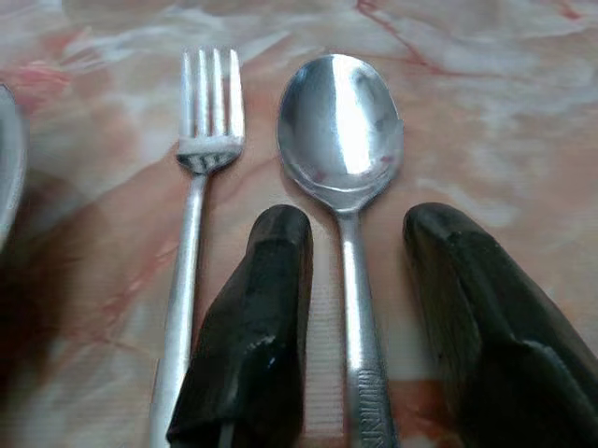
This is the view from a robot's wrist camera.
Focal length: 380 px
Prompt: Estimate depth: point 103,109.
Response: About 155 mm

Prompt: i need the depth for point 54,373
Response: About 91 mm

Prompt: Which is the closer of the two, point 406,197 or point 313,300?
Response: Point 313,300

